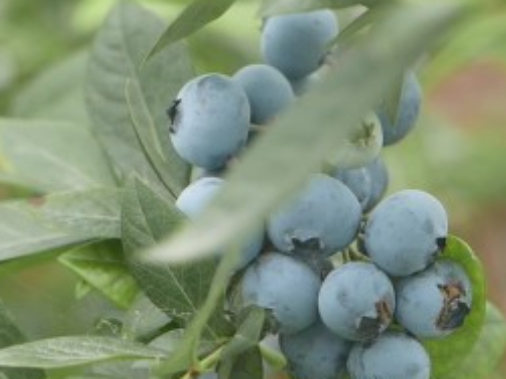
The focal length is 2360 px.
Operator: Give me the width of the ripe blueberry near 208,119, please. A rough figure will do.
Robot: ~15 mm.
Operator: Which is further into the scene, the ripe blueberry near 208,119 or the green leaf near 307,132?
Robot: The ripe blueberry.
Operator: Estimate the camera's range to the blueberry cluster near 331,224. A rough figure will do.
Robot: ~373 mm.
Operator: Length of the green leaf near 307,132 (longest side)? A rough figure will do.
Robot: ~45 mm.
